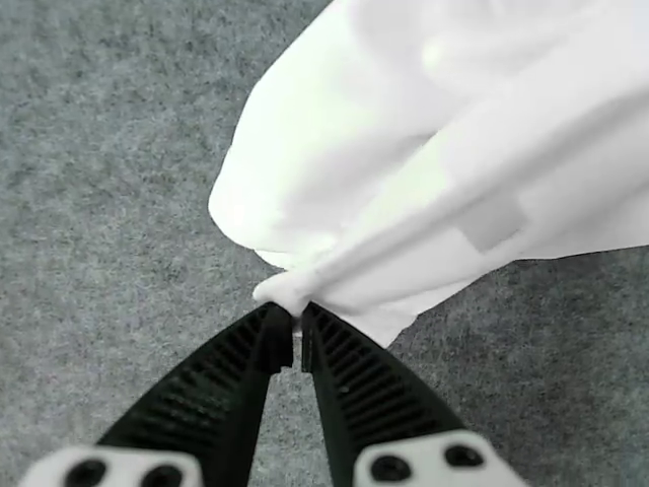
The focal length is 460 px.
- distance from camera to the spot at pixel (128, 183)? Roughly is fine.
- Somewhere near 16 centimeters.
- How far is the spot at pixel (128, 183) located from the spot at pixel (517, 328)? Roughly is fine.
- About 15 centimeters.
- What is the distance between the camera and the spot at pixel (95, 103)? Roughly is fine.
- Its depth is about 15 centimeters.
